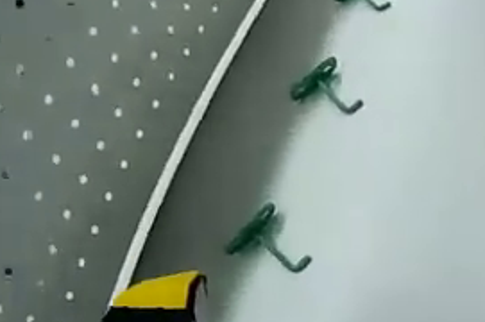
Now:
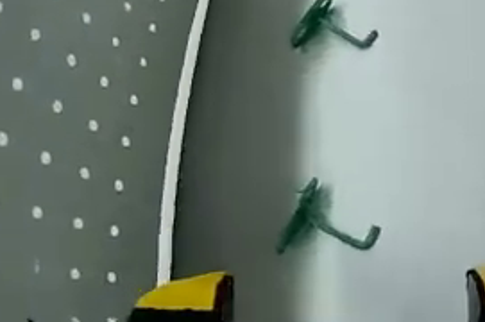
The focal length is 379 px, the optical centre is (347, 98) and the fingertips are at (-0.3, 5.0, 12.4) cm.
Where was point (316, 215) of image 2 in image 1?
[265, 236]
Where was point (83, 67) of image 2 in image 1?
[103, 97]
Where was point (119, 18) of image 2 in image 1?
[142, 61]
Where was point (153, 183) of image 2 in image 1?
[137, 201]
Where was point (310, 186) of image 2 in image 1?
[266, 209]
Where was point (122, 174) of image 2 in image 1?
[113, 188]
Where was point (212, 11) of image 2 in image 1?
[231, 69]
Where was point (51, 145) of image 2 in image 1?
[61, 150]
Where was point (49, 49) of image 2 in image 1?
[78, 74]
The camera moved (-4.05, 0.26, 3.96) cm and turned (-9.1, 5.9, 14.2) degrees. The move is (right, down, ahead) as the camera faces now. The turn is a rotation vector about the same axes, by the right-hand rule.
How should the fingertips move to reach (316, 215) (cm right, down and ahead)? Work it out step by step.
In image 1: (265, 236)
Lens distortion: large, but it mostly cancels out here
Corrected for the turn = (265, 236) rotated by (9.1, -5.9, -14.2) degrees = (257, 194)
Parallax in x = 257 − 316 = -59 px
Pixels from centre = 257 − 347 = -90 px
Depth = (focal length × move right − pixels from centre × move ahead) / parallax = (379 × (-4.05) − (-90) × 3.96) / (-59) = (-1534.95 − (-356.4)) / (-59) = -1178.55 / (-59) = 20.0 cm
Right of the camera ≈ -1.7 cm
Down from the camera ≈ 6.4 cm
Offset = (right, down, depth) − fingertips = (-1.7, 6.4, 20.0) − (-0.3, 5.0, 12.4) = (-1.4, 1.4, 7.6) cm
If I closed now, would that point be between the fingertips? no
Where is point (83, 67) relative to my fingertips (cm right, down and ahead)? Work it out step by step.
In image 1: (103, 97)
Lens distortion: too large to triangulate
Estimated depth ≈ 16.1 cm
Right of the camera ≈ -13.6 cm
Down from the camera ≈ -1.6 cm
Offset = (right, down, depth) − fingertips = (-13.6, -1.6, 16.1) − (-0.3, 5.0, 12.4) = (-13.3, -6.6, 3.7) cm
If I closed now, would that point be between the fingertips? no
